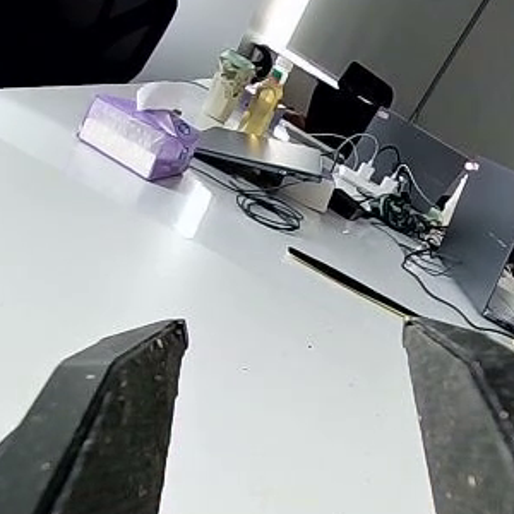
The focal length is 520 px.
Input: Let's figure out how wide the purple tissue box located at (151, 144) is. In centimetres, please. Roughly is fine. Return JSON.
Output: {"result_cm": 7}
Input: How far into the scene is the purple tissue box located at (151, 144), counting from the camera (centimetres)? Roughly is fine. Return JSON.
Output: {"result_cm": 59}
